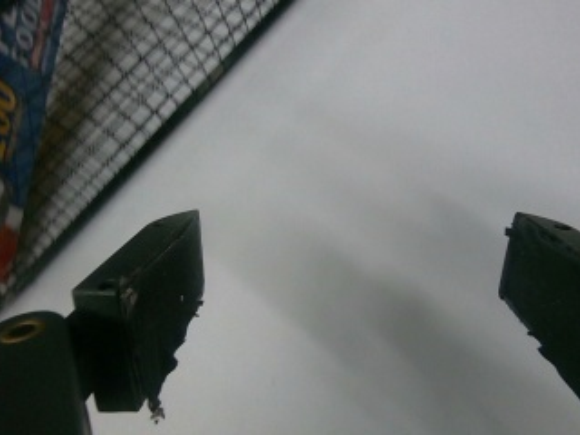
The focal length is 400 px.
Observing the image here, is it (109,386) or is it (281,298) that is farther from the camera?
(281,298)

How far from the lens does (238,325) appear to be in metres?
0.187

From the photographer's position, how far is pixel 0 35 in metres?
0.199

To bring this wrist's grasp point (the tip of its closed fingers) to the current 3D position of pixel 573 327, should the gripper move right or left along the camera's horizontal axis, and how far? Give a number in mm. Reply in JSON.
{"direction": "right", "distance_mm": 38}

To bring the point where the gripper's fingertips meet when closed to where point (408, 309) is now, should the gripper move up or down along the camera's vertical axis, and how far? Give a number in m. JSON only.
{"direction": "down", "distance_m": 0.035}

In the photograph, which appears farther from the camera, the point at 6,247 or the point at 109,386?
the point at 6,247

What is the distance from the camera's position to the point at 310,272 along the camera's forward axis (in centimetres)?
18.9

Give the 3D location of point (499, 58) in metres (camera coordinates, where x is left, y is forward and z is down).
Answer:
(-0.117, 0.213, -0.089)

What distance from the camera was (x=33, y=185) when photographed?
0.242 m

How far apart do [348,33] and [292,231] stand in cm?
13.2

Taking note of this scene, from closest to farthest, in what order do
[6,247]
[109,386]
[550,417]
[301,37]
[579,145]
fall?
[109,386] < [550,417] < [579,145] < [6,247] < [301,37]

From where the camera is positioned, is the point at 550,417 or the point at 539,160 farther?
the point at 539,160

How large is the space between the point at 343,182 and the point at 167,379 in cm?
12.6

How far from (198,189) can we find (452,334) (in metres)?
0.147

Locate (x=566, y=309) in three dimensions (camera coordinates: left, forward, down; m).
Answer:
(-0.053, 0.073, 0.018)

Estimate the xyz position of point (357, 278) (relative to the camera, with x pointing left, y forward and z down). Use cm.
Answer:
(-3.2, 18.3, 2.8)

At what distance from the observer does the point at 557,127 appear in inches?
7.50

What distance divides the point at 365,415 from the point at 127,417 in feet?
0.349

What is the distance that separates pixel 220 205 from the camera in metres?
0.213

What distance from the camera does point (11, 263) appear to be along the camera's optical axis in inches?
8.52

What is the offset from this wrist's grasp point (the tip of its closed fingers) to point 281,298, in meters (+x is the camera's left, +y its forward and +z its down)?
(0.019, 0.076, 0.032)

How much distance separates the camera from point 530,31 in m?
0.215

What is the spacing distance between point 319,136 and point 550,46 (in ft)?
0.451

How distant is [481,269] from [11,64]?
25.0 cm

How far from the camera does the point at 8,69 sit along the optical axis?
20.4 cm

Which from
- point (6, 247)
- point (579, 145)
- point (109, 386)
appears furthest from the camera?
point (6, 247)

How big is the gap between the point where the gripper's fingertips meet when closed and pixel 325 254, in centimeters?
8.0
